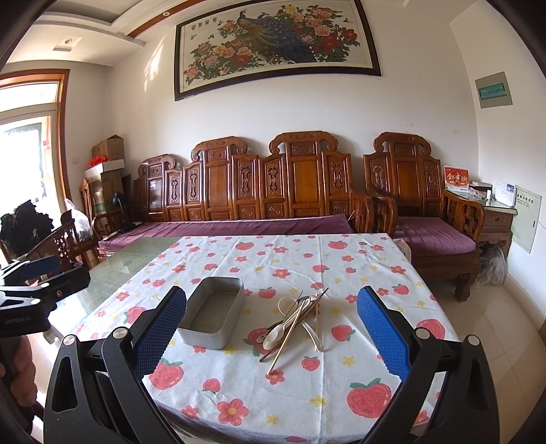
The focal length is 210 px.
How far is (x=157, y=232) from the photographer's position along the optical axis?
1.521 meters

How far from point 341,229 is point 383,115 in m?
0.995

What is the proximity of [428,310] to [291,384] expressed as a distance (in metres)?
0.380

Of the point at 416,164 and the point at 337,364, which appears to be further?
the point at 416,164

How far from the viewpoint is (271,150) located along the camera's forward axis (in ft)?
5.060

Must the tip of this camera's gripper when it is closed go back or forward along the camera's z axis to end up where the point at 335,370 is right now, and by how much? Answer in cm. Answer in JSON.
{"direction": "forward", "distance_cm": 18.4}

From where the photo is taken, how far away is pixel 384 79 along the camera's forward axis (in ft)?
3.874

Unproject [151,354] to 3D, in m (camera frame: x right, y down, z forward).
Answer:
(-0.050, 0.051, 0.065)

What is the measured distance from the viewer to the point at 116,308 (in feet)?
1.615

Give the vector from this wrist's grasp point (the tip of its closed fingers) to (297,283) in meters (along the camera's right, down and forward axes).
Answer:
(0.073, 0.119, 0.471)

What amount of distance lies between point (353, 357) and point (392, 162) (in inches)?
58.04

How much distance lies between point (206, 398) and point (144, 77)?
2.636 m

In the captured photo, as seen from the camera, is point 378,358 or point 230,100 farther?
point 230,100

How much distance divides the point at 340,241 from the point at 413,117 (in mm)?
1344

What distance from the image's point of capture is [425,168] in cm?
127.7

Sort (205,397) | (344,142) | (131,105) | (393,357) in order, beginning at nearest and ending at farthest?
(393,357), (205,397), (344,142), (131,105)

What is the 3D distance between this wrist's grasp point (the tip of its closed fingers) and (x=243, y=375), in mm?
308

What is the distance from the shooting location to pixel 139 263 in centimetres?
78.9

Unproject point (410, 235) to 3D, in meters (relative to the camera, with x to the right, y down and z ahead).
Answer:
(0.767, 0.028, 0.987)

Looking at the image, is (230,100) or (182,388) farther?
(230,100)

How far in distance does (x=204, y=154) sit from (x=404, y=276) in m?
1.676

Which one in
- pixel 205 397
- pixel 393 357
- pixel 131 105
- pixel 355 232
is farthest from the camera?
pixel 131 105

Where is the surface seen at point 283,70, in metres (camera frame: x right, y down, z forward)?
(0.089, -1.271, 1.314)

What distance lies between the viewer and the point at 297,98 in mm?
1398

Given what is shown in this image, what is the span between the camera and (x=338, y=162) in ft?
4.743

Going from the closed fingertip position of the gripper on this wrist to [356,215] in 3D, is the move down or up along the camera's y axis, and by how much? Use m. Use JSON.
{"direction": "up", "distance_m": 0.130}

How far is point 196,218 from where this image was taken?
1.743 meters
